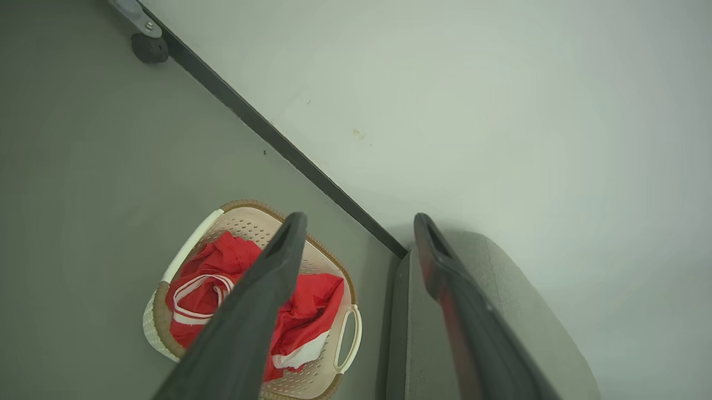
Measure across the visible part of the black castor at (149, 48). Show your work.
Real size ≈ 6.7 cm
Edge pixels: (132, 48), (167, 48)
Apparent size = 167 − 132 = 35 px
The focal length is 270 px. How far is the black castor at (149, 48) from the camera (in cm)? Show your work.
Distance from the camera = focal length × real size / apparent size = 270 × 6.7 / 35 = 51.7 cm
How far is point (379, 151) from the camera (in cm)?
67.2
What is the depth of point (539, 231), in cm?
74.5
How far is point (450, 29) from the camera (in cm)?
47.2
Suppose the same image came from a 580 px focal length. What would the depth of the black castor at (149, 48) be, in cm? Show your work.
Distance from the camera = focal length × real size / apparent size = 580 × 6.7 / 35 = 111.0 cm
